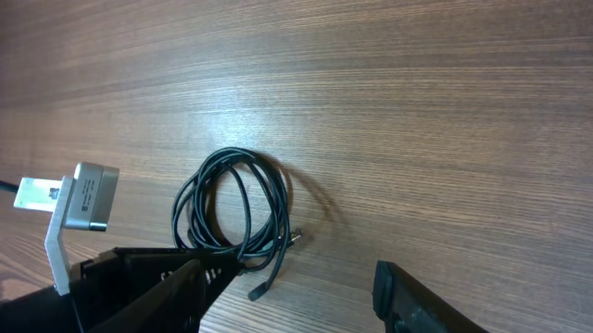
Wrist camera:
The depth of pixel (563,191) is 25.2 cm.
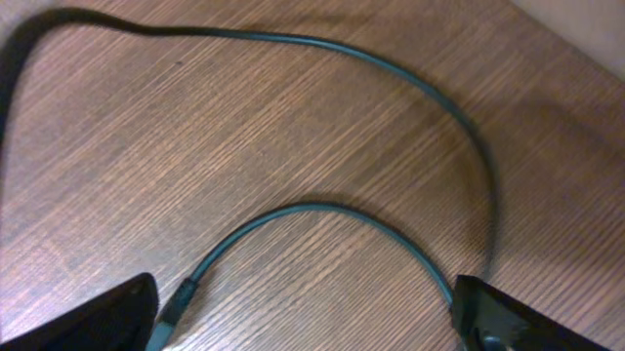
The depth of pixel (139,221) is 19.3 cm.
